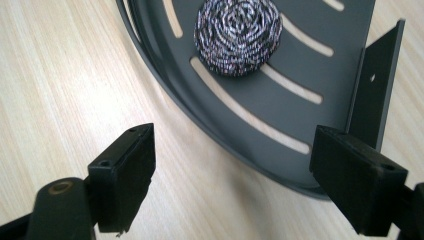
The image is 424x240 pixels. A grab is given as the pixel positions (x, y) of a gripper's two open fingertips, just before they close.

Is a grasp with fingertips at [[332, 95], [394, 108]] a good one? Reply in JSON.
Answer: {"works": true}

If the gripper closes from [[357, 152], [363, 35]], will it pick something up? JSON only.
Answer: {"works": true}

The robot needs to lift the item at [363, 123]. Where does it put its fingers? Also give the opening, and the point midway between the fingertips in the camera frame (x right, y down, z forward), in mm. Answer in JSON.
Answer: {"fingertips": [[356, 151], [370, 36]], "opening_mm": 90, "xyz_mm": [113, -21, 161]}

